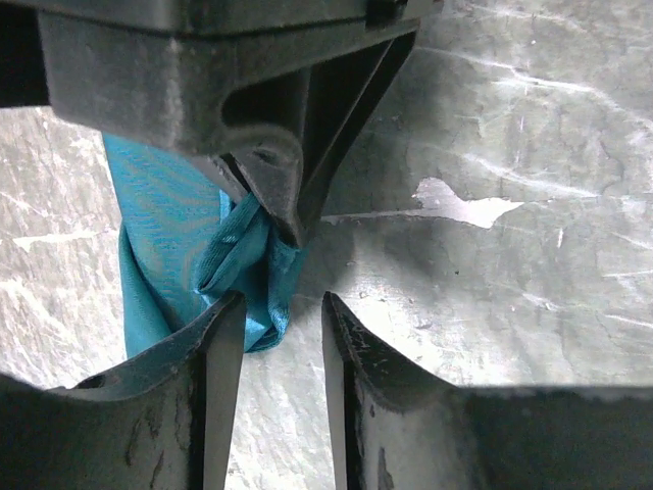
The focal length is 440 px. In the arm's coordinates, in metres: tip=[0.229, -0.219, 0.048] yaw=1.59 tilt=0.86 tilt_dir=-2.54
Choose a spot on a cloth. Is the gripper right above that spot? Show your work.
Cloth: pixel (179, 208)
Where the gripper would land: (336, 274)
Error right in the image ~ -0.077 m
Error up in the image ~ 0.022 m
Image right, in the arm's axes = (cos(yaw), sin(yaw)) = (cos(1.59), sin(1.59)) = (-0.019, 1.000)
Image up, in the arm's axes = (-sin(yaw), cos(yaw)) = (-1.000, -0.019)
Move = error right * image right + error up * image up = -0.077 * (-0.019, 1.000) + 0.022 * (-1.000, -0.019) = (-0.021, -0.077) m
Target = tip + move = (0.229, -0.219) + (-0.021, -0.077) = (0.208, -0.296) m
Distance to move = sqrt((-0.021)**2 + (-0.077)**2) = 0.080 m
Lined up (within 0.02 m)? 0.080 >= 0.02, so no
